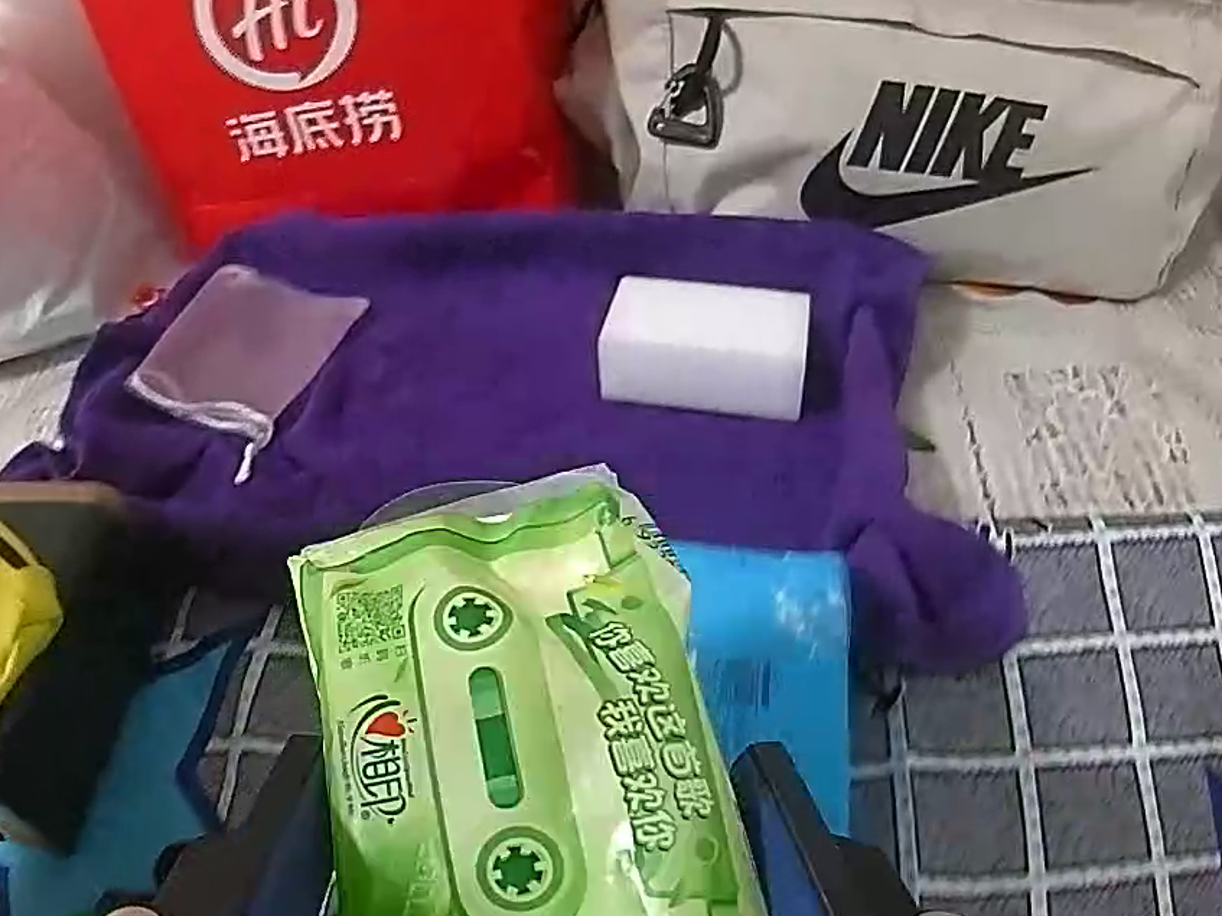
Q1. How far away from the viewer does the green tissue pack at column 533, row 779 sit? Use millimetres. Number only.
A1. 99

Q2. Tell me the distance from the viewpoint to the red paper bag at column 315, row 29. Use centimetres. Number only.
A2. 35.7

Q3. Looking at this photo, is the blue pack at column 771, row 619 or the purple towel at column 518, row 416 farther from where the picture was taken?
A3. purple towel

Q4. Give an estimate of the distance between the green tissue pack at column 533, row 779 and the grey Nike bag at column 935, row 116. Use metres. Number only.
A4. 0.359

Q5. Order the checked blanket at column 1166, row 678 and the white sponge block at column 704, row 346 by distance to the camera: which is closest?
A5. checked blanket

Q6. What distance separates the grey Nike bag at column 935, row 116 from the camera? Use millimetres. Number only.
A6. 331

